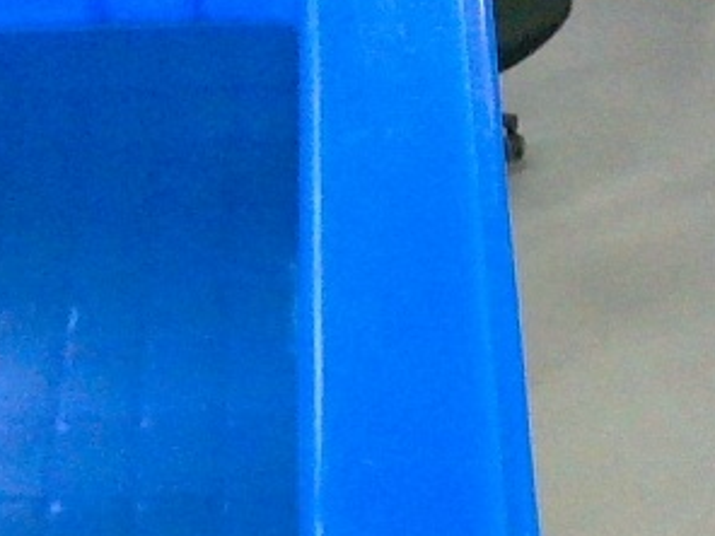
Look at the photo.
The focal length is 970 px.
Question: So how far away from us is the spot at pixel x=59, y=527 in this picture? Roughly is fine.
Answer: Approx. 0.22 m

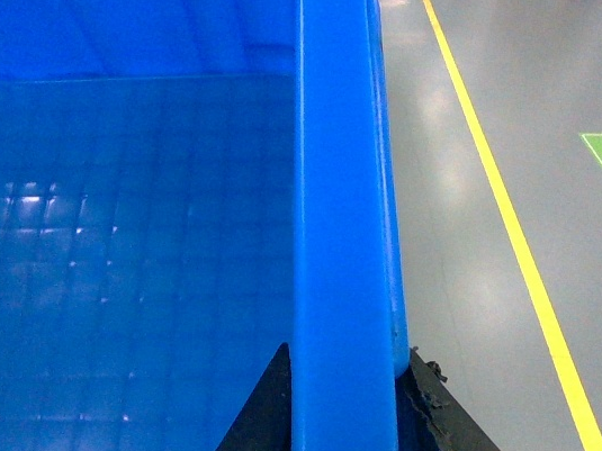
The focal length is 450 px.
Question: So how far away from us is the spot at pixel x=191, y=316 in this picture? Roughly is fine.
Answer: Approx. 0.23 m

